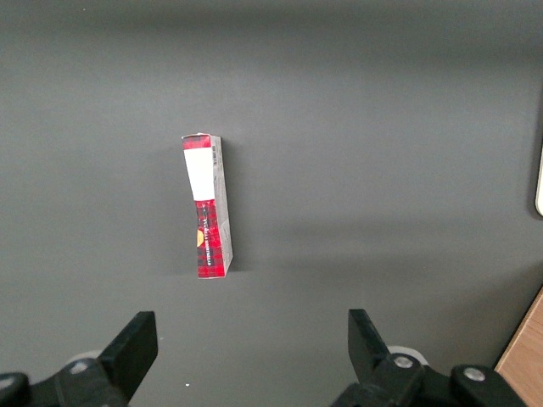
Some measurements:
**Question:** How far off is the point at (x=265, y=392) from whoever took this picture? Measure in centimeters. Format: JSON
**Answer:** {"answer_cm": 60.9}

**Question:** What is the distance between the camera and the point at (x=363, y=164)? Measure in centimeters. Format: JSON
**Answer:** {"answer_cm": 52.4}

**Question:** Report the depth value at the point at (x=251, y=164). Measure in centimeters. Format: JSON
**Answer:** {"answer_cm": 52.5}

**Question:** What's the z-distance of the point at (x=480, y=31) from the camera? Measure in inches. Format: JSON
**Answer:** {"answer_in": 19.1}

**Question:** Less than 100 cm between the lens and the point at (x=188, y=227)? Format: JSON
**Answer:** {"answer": true}

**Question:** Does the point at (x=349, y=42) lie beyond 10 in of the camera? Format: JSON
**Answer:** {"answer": true}

